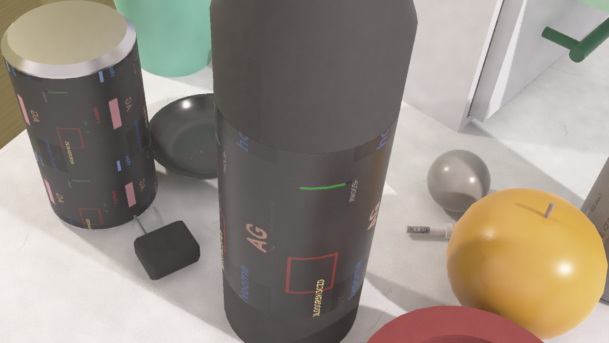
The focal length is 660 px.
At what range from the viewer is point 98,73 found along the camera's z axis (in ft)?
1.044

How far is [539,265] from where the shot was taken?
0.313 m

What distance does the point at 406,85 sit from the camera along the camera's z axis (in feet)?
1.615

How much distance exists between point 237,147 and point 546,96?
1.140 ft

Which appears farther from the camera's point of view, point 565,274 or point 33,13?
point 33,13

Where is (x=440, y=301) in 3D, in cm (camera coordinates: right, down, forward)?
(7.8, 7.5, 37.7)

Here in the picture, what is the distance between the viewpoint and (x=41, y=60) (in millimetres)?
313

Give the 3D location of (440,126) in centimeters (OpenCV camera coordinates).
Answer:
(10.1, -3.3, 48.5)

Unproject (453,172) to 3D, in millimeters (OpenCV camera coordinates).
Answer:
(91, 1, 400)

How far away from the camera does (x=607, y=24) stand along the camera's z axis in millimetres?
473

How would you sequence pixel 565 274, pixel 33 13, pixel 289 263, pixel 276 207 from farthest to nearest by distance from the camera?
1. pixel 33 13
2. pixel 565 274
3. pixel 289 263
4. pixel 276 207

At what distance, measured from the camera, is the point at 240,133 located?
24.5 centimetres

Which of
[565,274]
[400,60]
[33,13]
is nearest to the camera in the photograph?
[400,60]

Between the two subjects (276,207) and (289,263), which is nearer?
(276,207)

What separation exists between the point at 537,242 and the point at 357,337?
0.108 meters

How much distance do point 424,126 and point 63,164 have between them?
0.838 ft

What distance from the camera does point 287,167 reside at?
24.5 cm

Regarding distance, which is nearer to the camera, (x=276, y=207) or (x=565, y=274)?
(x=276, y=207)

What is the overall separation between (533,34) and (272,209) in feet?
0.920

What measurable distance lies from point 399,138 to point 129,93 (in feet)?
0.679

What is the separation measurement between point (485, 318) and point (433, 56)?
21.0 centimetres

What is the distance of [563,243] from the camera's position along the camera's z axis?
317mm

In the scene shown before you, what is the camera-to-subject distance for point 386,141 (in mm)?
257
